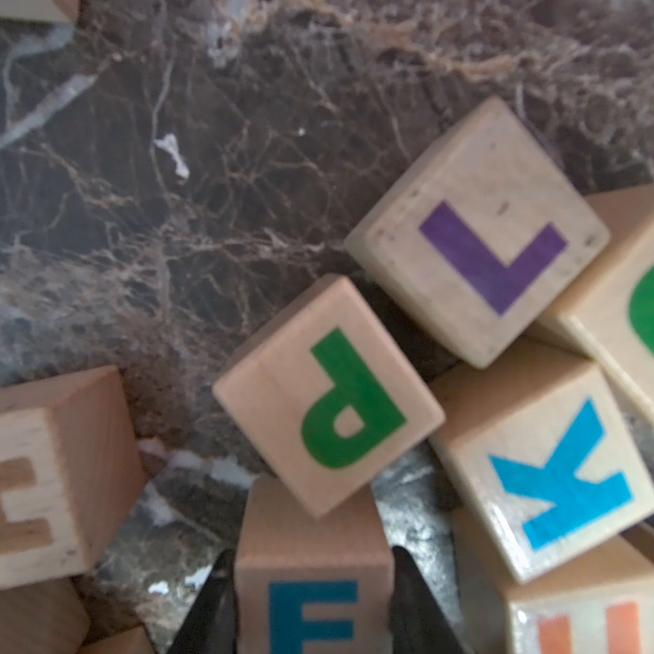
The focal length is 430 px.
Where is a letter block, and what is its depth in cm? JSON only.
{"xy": [321, 391], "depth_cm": 7.1}
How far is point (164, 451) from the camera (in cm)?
10.4
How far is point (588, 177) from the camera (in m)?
0.10
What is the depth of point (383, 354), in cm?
7.1
